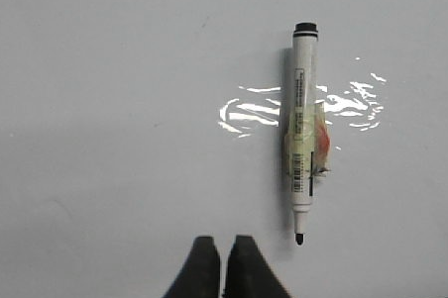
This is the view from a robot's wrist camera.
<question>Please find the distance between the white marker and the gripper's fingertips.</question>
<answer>7.5 in</answer>
